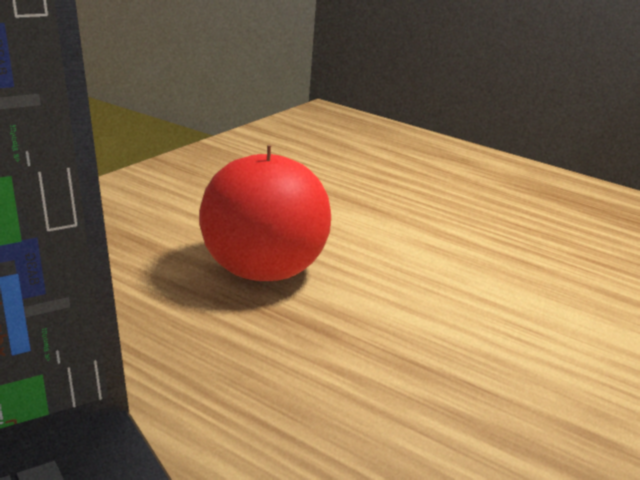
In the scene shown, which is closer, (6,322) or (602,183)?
(6,322)

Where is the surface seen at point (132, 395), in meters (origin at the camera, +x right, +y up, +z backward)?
(-0.096, -0.079, -0.421)

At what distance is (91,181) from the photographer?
0.365 meters

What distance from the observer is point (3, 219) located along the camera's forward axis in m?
0.347

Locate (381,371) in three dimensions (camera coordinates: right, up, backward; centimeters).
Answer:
(3.4, -7.3, -45.6)

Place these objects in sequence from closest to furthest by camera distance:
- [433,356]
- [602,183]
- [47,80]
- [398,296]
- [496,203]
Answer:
[47,80], [433,356], [398,296], [496,203], [602,183]

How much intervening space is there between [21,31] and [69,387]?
6.18 inches

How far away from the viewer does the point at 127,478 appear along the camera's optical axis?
35.3 centimetres

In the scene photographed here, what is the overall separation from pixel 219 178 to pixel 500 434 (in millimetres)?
224

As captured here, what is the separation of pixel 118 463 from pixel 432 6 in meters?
0.560

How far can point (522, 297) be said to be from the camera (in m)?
0.542

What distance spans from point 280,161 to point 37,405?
0.215 meters

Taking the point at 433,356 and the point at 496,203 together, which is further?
the point at 496,203

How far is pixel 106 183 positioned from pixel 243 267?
201mm

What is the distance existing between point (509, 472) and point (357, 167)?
37.9 cm

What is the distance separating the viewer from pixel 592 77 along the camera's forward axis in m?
0.716

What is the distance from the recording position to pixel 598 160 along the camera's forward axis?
737mm

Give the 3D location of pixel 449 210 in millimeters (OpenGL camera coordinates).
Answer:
(103, 23, -657)

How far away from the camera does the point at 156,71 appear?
3.098m

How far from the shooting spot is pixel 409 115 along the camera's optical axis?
83.4 cm

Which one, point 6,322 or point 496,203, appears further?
point 496,203

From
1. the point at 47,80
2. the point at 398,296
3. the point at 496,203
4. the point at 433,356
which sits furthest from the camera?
the point at 496,203

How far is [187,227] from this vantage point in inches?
23.42
